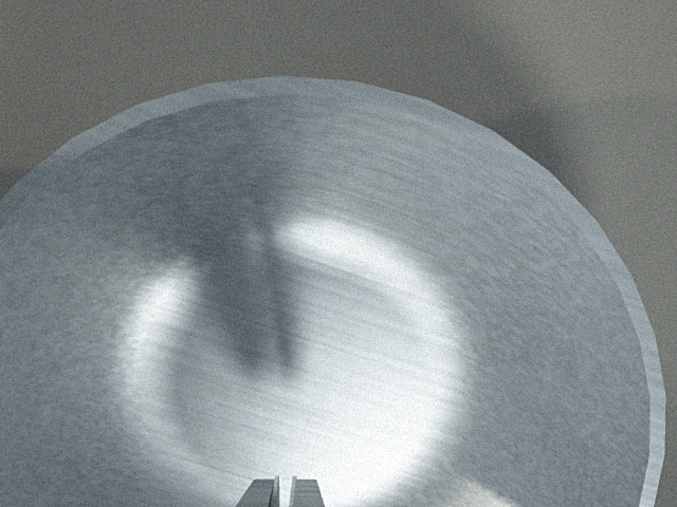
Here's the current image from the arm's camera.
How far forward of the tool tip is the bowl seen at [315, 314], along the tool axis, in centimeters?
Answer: 2.2 centimetres.
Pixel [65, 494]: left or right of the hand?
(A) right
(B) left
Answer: (B) left
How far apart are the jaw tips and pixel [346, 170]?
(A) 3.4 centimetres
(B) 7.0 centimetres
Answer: (B) 7.0 centimetres
